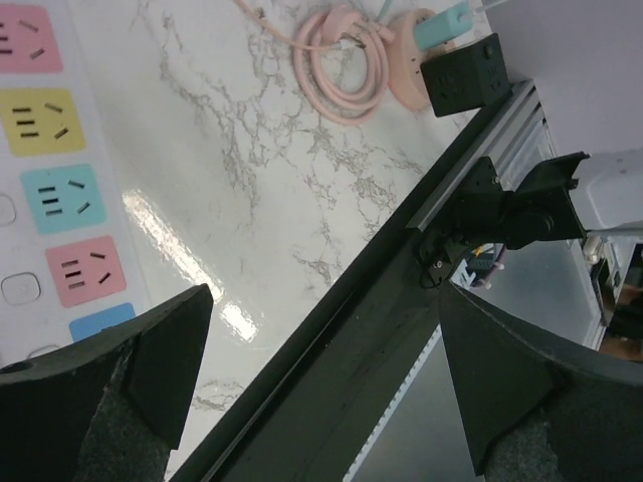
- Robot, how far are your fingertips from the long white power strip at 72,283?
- 15.7 cm
